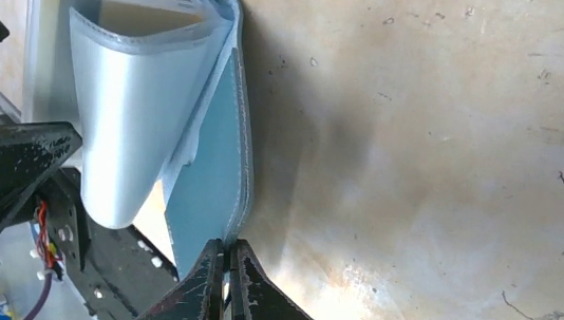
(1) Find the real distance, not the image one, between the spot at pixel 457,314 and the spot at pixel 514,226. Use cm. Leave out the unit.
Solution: 3.2
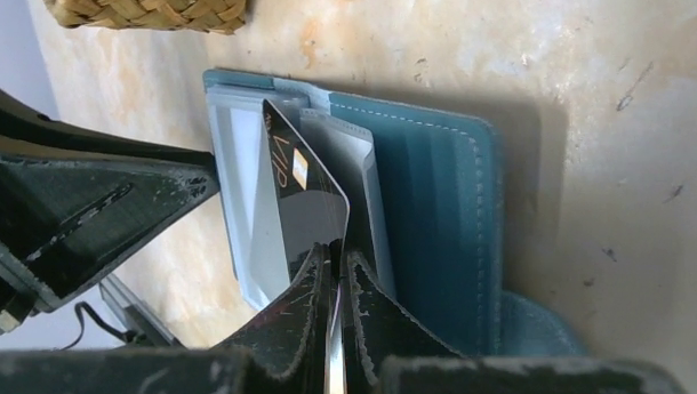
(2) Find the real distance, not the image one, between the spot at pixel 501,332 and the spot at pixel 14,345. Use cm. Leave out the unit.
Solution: 73.8
